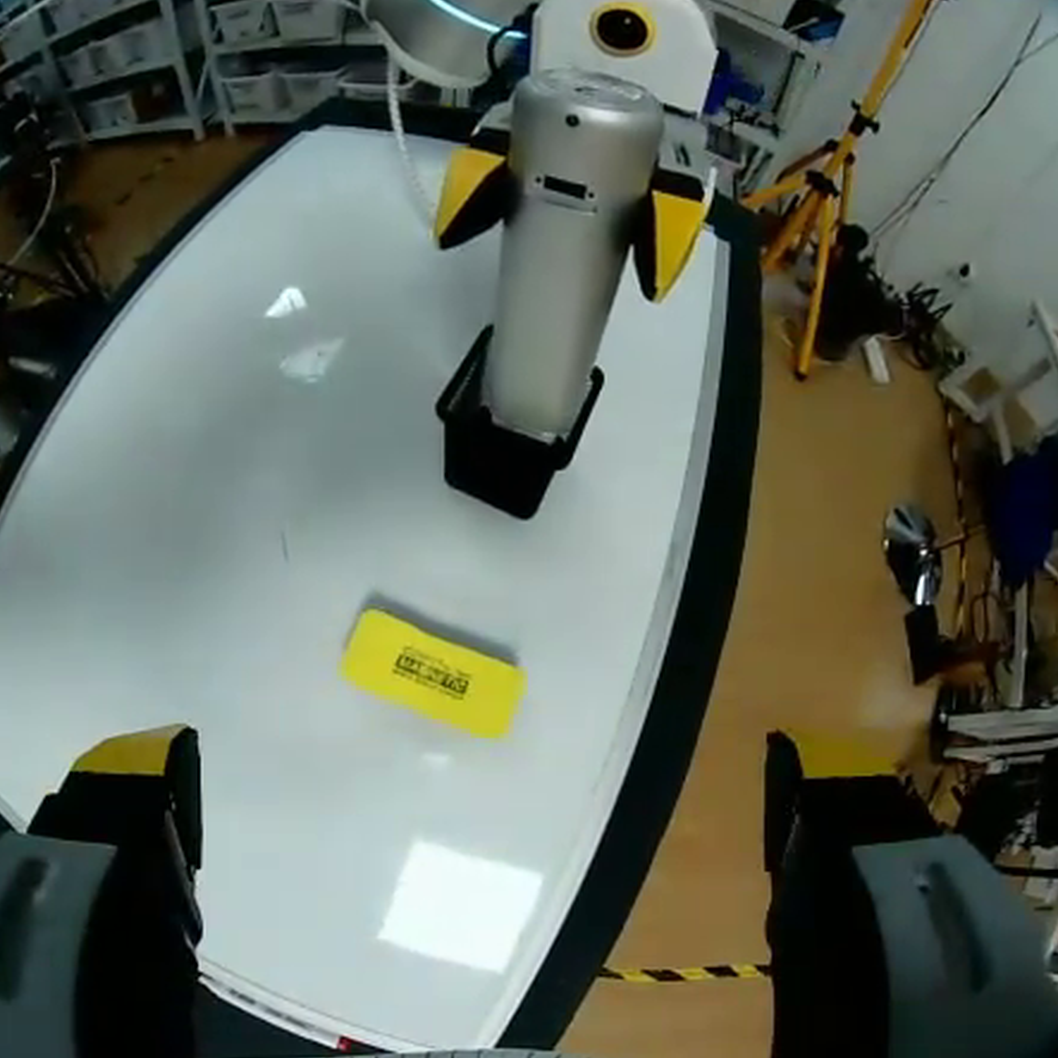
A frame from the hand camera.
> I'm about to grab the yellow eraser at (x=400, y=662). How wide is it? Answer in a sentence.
A grasp on the yellow eraser at (x=400, y=662) requires a jaw opening of about 4.6 cm.
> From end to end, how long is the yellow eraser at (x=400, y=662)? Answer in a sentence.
Tip to tip, the yellow eraser at (x=400, y=662) measures about 11.0 cm.
